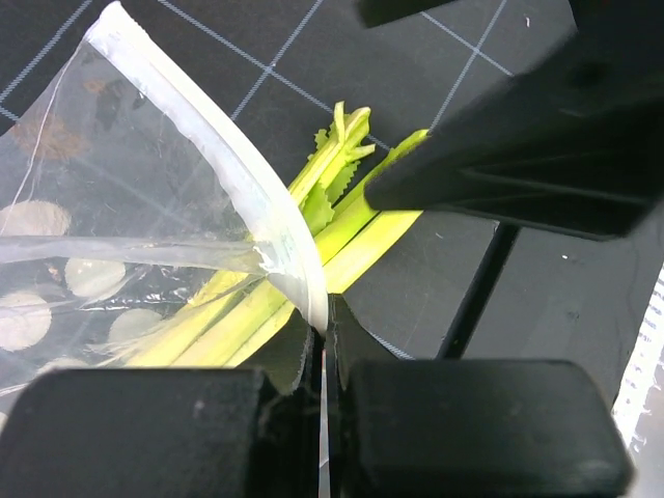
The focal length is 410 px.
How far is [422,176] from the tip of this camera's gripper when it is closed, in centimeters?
5.7

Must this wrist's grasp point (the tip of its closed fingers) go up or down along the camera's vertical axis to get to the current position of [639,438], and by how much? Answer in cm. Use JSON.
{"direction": "down", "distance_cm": 10.3}

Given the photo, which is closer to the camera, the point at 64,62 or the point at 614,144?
the point at 614,144

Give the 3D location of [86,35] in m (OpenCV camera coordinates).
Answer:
(-0.141, -0.124, 0.231)

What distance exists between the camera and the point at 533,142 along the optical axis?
0.10m

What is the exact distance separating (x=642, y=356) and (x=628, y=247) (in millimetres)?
74

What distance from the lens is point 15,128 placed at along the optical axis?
218mm

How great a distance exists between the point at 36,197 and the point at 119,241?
0.05m

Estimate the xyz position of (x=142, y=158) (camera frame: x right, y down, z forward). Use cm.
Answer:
(-10.5, -5.2, 22.4)

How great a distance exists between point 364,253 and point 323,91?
0.12m

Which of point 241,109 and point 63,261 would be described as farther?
point 241,109

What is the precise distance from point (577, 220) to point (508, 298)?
0.475 ft

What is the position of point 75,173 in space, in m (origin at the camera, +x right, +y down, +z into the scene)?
(-0.138, -0.042, 0.217)

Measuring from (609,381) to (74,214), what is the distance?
1.100 ft

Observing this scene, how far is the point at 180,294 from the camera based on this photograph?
211 mm

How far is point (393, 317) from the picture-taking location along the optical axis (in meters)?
0.24

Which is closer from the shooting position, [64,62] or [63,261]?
[63,261]

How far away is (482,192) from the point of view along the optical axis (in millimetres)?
130

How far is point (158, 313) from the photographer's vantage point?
208 mm

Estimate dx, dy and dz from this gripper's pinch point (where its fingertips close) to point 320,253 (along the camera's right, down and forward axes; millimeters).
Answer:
(-3, -17, 55)

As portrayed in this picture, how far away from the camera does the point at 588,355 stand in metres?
0.26

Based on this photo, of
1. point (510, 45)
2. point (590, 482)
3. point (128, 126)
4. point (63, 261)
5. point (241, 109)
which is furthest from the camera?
point (510, 45)

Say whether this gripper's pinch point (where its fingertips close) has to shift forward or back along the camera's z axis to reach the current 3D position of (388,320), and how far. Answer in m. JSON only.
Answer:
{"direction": "forward", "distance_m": 0.095}

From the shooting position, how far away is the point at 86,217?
212 millimetres

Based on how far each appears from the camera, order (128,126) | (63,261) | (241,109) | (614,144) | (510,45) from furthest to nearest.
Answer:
(510,45)
(241,109)
(128,126)
(63,261)
(614,144)

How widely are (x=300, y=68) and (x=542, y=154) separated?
19.1 cm

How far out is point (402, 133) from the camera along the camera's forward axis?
0.27 meters
